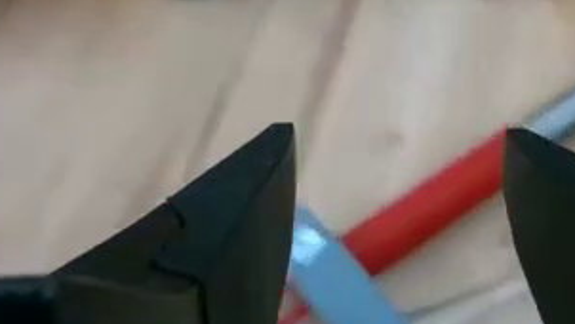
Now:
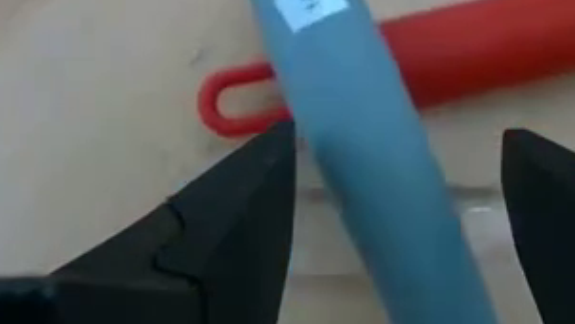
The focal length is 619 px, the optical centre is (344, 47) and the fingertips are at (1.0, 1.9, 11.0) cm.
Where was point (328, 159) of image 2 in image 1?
out of view
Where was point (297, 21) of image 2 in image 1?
[302, 256]
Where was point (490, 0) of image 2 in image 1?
[396, 202]
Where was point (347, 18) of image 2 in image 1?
[326, 249]
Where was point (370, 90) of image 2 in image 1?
[347, 282]
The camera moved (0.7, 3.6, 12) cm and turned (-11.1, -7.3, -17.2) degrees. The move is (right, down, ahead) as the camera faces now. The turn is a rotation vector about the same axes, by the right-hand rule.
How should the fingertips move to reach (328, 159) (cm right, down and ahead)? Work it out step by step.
Match in image 1: out of view, so can't triangulate
Estimated depth ≈ 12.2 cm
Right of the camera = (x - centre x) · depth / focal length = (328 - 344) · 12.2 / 619 = -0.3 cm
Down from the camera = (y - centre y) · depth / focal length = (159 - 47) · 12.2 / 619 = 2.2 cm
Offset = (right, down, depth) - fingertips = (-0.3, 2.2, 12.2) - (1.0, 1.9, 11.0) = (-1.3, 0.3, 1.2) cm
Is that point where the fingertips would close? maybe
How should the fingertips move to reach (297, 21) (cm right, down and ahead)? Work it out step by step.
Match in image 1: (302, 256)
Lens distortion: small
Without the rotation = (302, 256) rotated by (11.1, 7.3, 17.2) degrees = (340, 121)
Parallax in y = 121 - 21 = 100 px
Pixels from centre = 121 - 47 = 74 px
Depth = (focal length · move down - pixels from centre · move ahead) / parallax = (619 · 3.6 - 74 · 12) / 100 = (2228.4 - 888) / 100 = 1340.4 / 100 = 13.4 cm
Right of the camera = (x - centre x) · depth / focal length = (297 - 344) · 13.4 / 619 = -1.0 cm
Down from the camera = (y - centre y) · depth / focal length = (21 - 47) · 13.4 / 619 = -0.6 cm
Offset = (right, down, depth) - fingertips = (-1.0, -0.6, 13.4) - (1.0, 1.9, 11.0) = (-2.0, -2.5, 2.4) cm
Is that point where the fingertips would close? no
